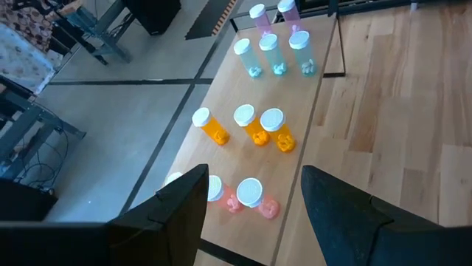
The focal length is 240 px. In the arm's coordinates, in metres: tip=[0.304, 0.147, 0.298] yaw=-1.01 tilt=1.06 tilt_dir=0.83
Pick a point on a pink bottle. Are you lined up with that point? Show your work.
Pink bottle: at (258, 14)
Going straight down, the gripper lands: below the picture
Gap right in the picture ≈ -0.019 m
Gap up in the picture ≈ 0.347 m
Picture right, in the arm's axes = (cos(yaw), sin(yaw)) = (cos(-1.01), sin(-1.01)) = (0.532, -0.847)
Picture up, in the arm's axes = (-sin(yaw), cos(yaw)) = (0.847, 0.532)
Move = gap right · picture right + gap up · picture up = -0.019 · (0.532, -0.847) + 0.347 · (0.847, 0.532) = (0.284, 0.201) m
New position = tip + move = (0.304, 0.147) + (0.284, 0.201) = (0.588, 0.348) m
Distance to move = √(0.284² + 0.201²) = 0.348 m
Lined up (within 0.02 m)? 0.348 ≥ 0.02, so no
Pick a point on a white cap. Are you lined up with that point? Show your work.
White cap: at (249, 194)
Going straight down, the gripper lands: below the picture
Gap right in the picture ≈ -0.049 m
Gap up in the picture ≈ 0.042 m
Picture right, in the arm's axes = (cos(yaw), sin(yaw)) = (cos(-1.01), sin(-1.01)) = (0.532, -0.847)
Picture up, in the arm's axes = (-sin(yaw), cos(yaw)) = (0.847, 0.532)
Move = gap right · picture right + gap up · picture up = -0.049 · (0.532, -0.847) + 0.042 · (0.847, 0.532) = (0.010, 0.064) m
New position = tip + move = (0.304, 0.147) + (0.010, 0.064) = (0.314, 0.211) m
Distance to move = √(0.010² + 0.064²) = 0.065 m
Lined up (within 0.02 m)? 0.065 ≥ 0.02, so no
